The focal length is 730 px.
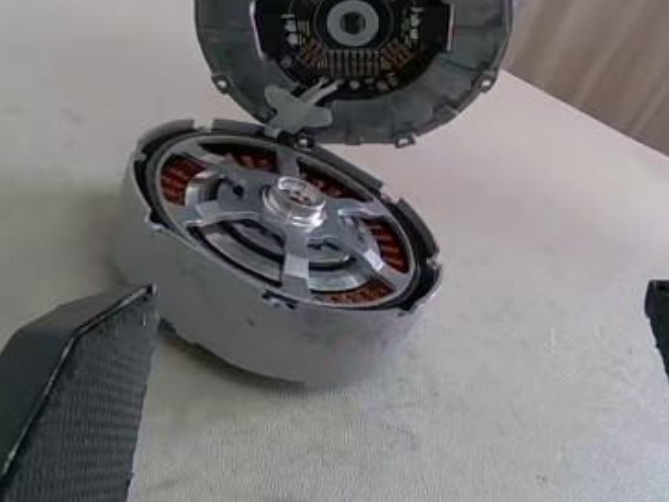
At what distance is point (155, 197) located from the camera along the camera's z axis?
193 millimetres

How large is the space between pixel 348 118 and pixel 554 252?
0.17 metres

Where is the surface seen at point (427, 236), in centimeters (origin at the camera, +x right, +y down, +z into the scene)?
(3.0, -0.4, 22.9)

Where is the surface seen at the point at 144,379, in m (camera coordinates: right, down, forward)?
(-0.026, 0.018, 0.099)

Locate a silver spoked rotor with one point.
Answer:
[289, 206]

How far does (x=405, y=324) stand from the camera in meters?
0.20

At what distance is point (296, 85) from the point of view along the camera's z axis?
219 mm

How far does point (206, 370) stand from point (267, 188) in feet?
0.18

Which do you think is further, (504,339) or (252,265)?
(504,339)

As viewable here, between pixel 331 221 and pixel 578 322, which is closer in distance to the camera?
pixel 331 221

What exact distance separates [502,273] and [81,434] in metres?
0.26

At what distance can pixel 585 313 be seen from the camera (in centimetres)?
31.0

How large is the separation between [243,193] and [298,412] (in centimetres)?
6.4

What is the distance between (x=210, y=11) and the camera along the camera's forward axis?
0.21 m

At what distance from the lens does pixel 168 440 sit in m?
0.17

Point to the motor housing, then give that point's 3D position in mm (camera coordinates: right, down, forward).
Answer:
[278,278], at (-14, 7, 187)

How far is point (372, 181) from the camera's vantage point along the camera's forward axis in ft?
0.78

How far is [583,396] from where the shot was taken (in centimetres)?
25.5

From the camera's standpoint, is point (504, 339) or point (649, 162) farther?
point (649, 162)

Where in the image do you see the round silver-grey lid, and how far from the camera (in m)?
(355, 11), 0.201 m
